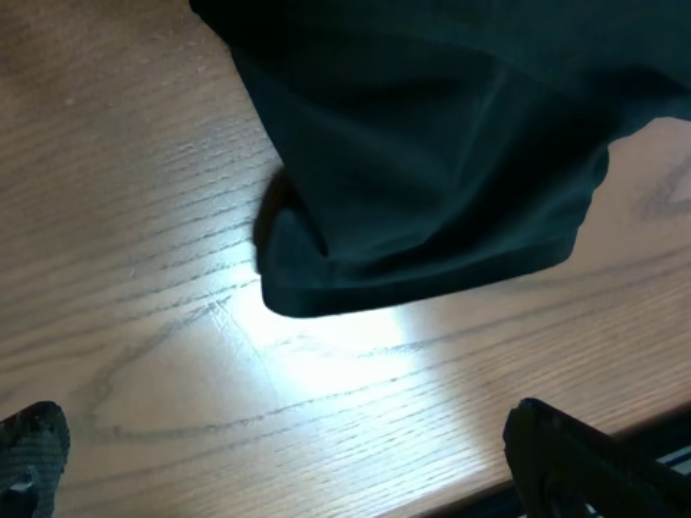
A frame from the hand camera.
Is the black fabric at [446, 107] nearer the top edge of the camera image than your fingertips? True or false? true
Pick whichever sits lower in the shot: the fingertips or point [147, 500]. point [147, 500]
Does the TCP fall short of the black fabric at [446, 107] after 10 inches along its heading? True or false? false
